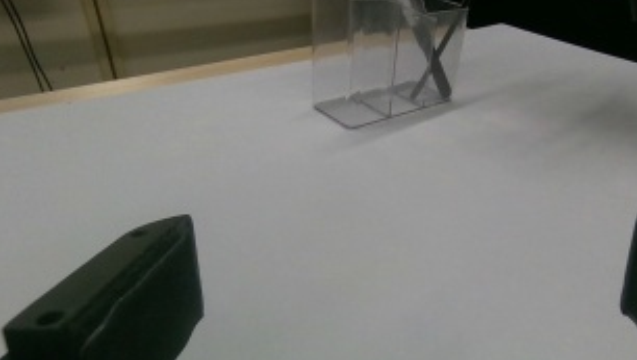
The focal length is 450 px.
Point x=490, y=34 — depth? (in inches) A rough figure will do. Tell me briefly. Answer: Estimated at 25 inches.
How far into the scene is point x=444, y=7, counting from the camera? (in inches) A rough figure will do. Answer in a sentence. Answer: That's 16 inches.
How far into the scene is point x=438, y=298, counting from the camera? (in inches) A rough figure will do. Tell me briefly. Answer: 8 inches or so.
is point x=115, y=28 behind point x=298, y=311 depth-wise
Yes or no? Answer: yes
Say which is more distant from the camera: point x=613, y=225 or point x=635, y=184. Answer in a sentence. Answer: It would be point x=635, y=184.
What distance is there between point x=490, y=34 and point x=298, y=311? (in inches) A rough figure will do. Answer in a sentence. Answer: My estimate is 22 inches.
Tell me the distance between point x=444, y=7 and point x=613, y=225. (in inches) A rough figure will do. Tell me briefly. Answer: Around 9 inches.
